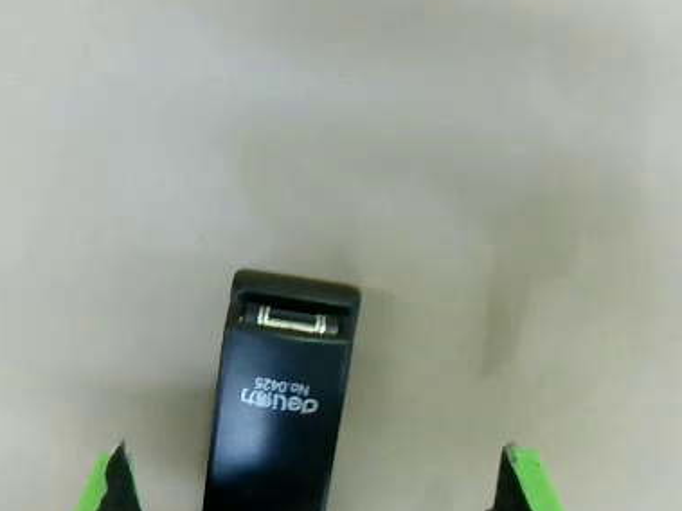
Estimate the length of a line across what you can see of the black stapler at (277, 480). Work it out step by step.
True span ≈ 2.7 cm
Edge pixels: (207, 471), (328, 488)
Span in pixels = √((328 - 207)² + (488 - 471)²) = 122 px
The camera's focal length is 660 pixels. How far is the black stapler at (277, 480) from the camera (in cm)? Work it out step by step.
Distance from the camera = focal length · true span / span in pixels = 660 · 2.7 / 122 = 14.6 cm
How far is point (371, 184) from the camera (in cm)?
16.0
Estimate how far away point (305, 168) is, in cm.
15.9
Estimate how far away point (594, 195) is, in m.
0.16
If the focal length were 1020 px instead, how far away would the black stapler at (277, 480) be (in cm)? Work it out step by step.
Distance from the camera = focal length · true span / span in pixels = 1020 · 2.7 / 122 = 22.6 cm
